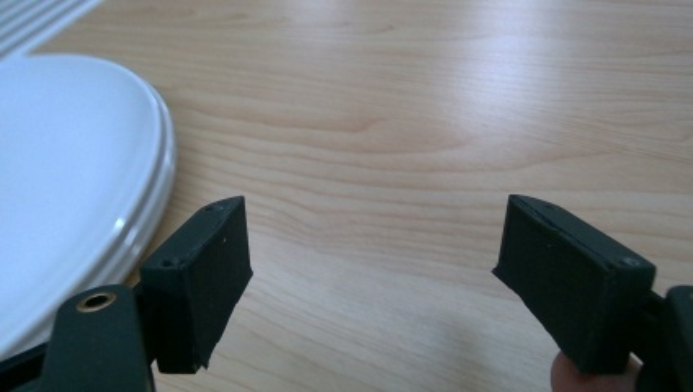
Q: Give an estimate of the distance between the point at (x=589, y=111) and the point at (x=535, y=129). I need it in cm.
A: 3.3cm
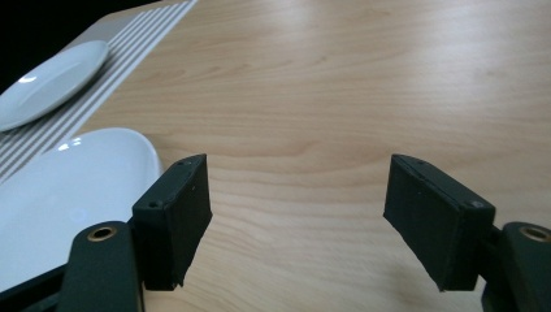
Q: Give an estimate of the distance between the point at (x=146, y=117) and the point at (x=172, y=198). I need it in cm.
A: 24.7cm
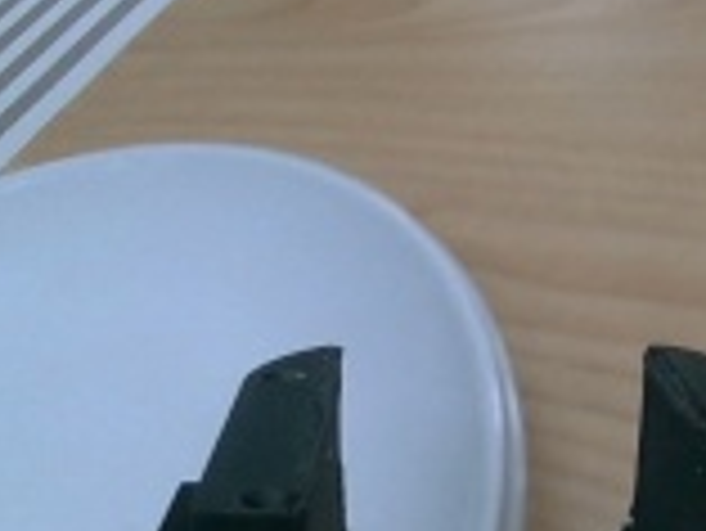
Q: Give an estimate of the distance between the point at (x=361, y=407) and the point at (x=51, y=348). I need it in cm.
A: 8.3cm
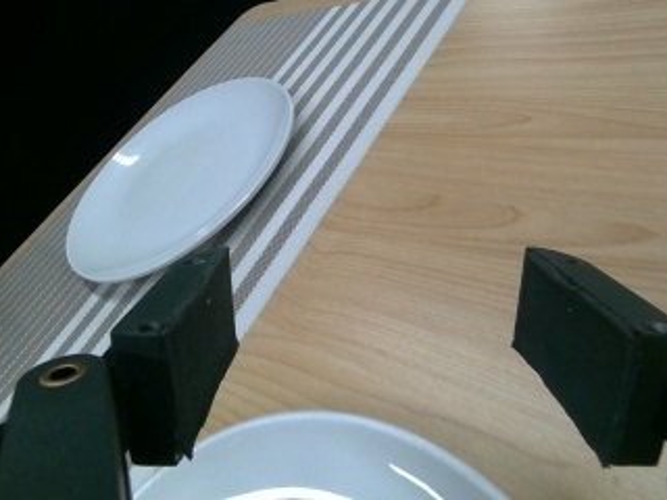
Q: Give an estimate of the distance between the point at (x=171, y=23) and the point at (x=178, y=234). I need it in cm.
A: 37.1cm
